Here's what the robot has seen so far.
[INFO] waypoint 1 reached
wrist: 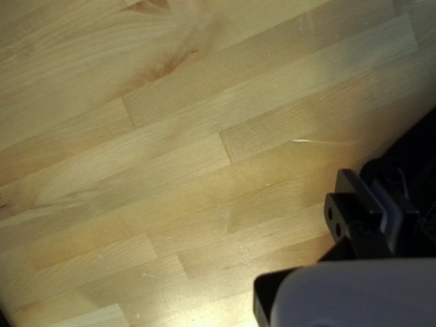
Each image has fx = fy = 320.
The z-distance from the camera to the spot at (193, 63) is 25 cm.
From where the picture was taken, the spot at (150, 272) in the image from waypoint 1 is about 29 cm away.
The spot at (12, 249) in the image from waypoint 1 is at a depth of 31 cm.
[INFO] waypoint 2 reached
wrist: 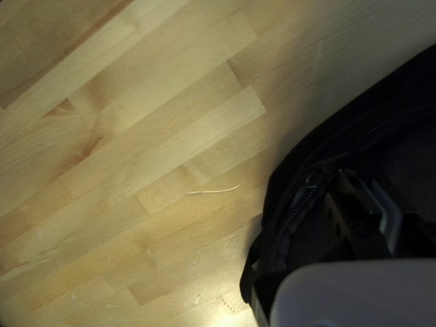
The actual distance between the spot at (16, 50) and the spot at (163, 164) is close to 17 cm.
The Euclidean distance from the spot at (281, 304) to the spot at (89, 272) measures 35 cm.
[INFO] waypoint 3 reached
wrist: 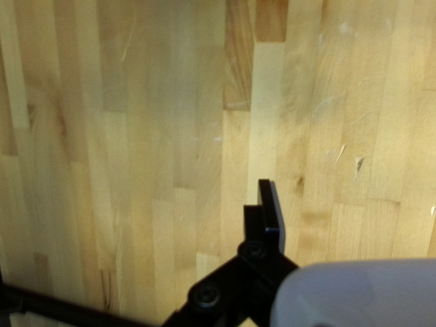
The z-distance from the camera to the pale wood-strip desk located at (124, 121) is 36 cm.
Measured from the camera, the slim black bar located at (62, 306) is 45 cm away.
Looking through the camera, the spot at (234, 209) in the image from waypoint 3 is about 33 cm away.
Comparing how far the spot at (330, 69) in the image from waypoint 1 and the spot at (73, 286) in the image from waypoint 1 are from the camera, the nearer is the spot at (330, 69) in the image from waypoint 1.
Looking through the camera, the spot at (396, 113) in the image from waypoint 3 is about 26 cm away.
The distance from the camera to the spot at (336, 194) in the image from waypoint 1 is 14 cm.
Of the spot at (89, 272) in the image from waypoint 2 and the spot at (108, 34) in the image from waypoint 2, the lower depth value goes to the spot at (108, 34) in the image from waypoint 2.
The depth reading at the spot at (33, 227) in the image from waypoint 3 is 45 cm.
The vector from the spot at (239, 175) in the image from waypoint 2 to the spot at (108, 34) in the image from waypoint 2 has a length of 17 cm.
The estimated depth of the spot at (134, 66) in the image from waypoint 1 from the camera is 26 cm.
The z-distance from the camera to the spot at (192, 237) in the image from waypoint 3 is 36 cm.
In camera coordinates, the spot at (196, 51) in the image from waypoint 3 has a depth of 31 cm.
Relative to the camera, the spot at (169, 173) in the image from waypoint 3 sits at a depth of 35 cm.
